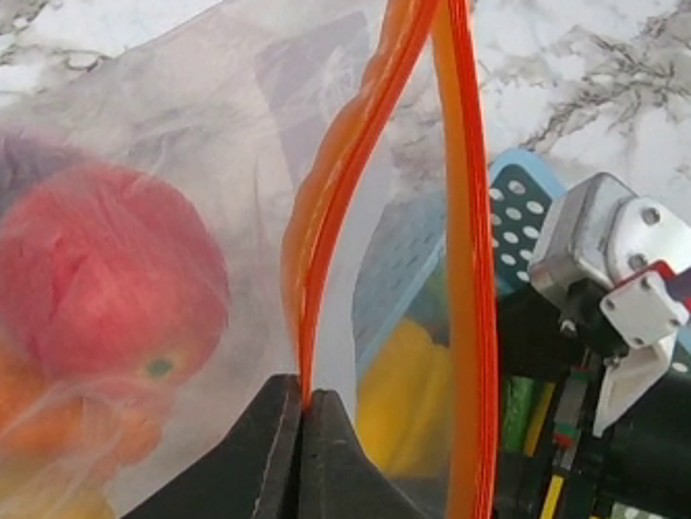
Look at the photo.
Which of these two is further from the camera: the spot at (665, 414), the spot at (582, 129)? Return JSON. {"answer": "spot at (582, 129)"}
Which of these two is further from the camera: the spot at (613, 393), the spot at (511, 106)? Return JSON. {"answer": "spot at (511, 106)"}
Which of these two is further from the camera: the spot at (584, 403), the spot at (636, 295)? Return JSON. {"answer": "spot at (584, 403)"}
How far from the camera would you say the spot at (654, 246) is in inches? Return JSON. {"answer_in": 10.2}
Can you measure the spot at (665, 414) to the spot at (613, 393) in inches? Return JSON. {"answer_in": 1.2}
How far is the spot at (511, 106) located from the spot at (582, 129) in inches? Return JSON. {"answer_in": 2.3}
